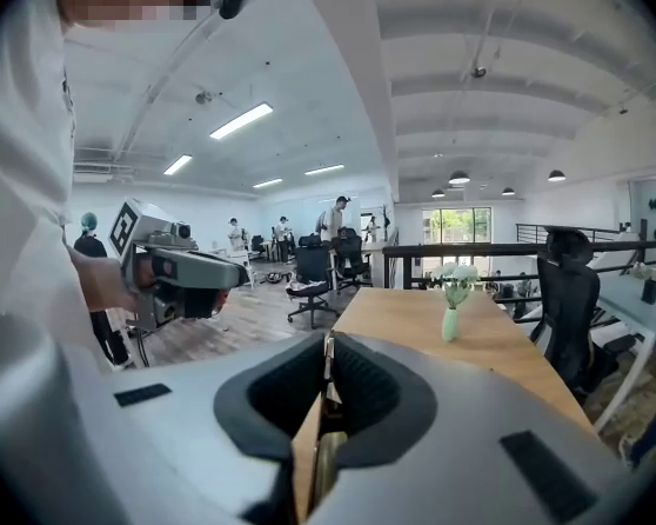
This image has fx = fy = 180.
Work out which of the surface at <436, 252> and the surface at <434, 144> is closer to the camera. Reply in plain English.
the surface at <436, 252>
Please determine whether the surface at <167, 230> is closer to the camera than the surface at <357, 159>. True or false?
True.
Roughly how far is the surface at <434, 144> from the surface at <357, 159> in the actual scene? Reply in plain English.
Close to 2.30 meters.
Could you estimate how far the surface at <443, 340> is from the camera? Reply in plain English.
It's about 0.56 meters away.
